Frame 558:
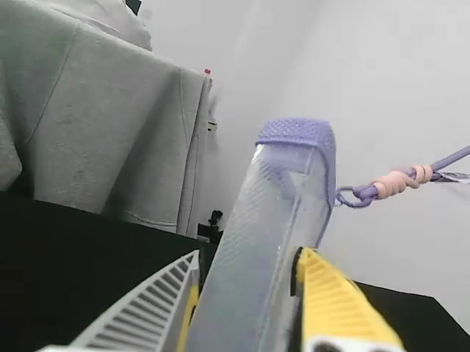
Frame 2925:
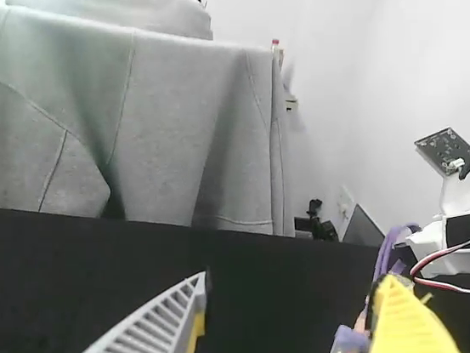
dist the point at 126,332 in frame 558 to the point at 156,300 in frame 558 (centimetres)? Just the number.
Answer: 1.4
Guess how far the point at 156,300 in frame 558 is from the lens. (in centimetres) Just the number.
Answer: 9.3
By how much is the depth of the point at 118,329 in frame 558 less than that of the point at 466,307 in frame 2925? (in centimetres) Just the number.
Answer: 35.8
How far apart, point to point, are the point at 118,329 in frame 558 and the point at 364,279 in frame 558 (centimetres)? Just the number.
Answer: 113.1
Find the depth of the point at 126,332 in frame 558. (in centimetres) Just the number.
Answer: 7.9
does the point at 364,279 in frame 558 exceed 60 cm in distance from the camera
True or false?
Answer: True.
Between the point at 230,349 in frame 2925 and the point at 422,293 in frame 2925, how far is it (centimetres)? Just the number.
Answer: 24.9
